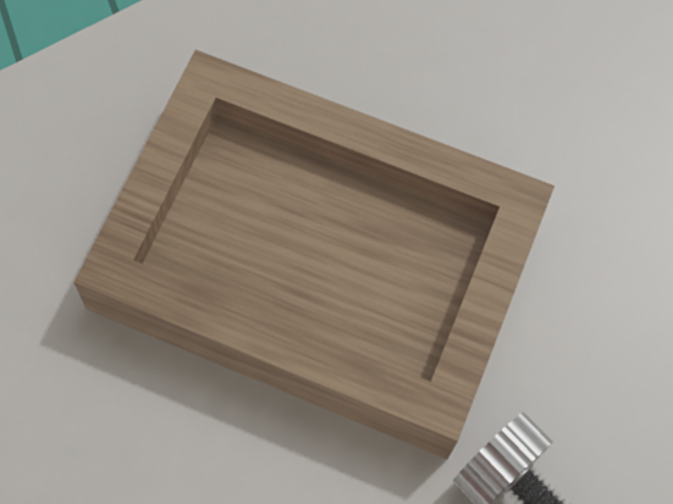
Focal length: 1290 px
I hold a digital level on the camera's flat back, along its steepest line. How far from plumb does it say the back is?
Roughly 69 deg
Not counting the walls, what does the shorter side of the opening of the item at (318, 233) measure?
Roughly 1.6 in
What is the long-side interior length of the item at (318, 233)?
Roughly 2.5 in
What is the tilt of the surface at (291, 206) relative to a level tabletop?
Roughly 0 deg
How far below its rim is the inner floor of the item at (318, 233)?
Roughly 0.3 in
